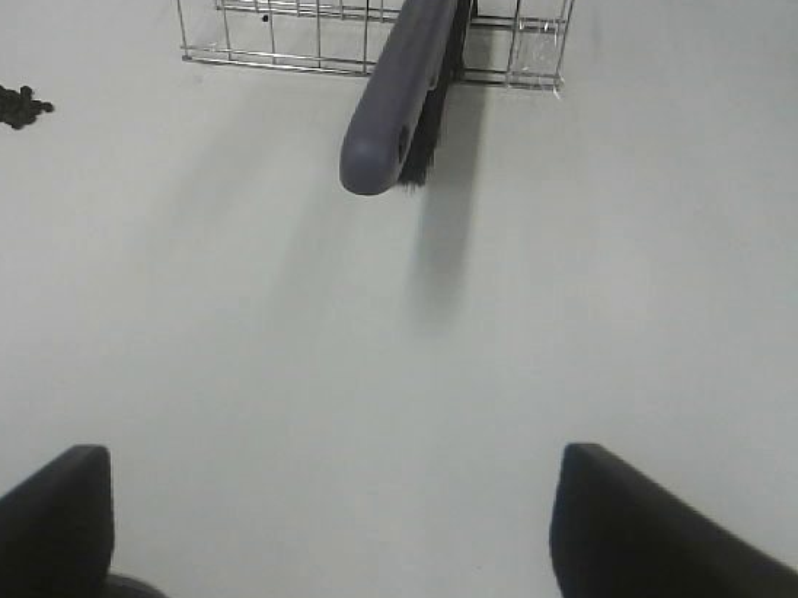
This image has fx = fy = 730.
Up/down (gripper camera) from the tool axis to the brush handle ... up
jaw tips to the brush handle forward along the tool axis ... 23.4 cm
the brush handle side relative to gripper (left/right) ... right
